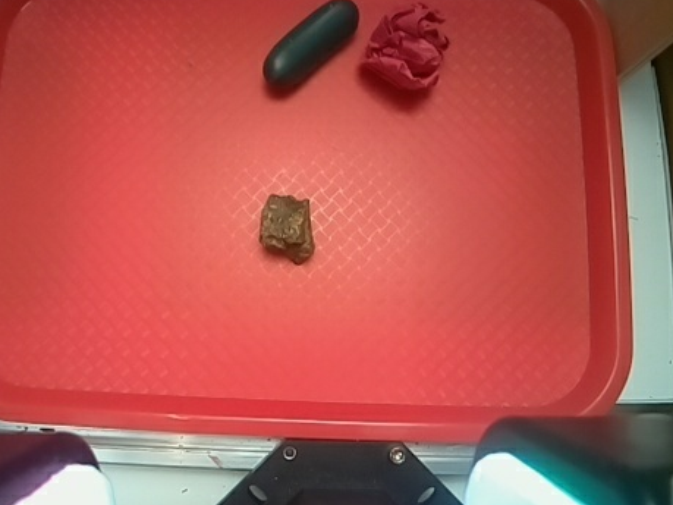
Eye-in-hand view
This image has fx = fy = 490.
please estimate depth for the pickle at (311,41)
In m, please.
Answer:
0.295 m
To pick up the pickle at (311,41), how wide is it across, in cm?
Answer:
2.8 cm
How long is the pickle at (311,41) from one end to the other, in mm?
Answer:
74 mm
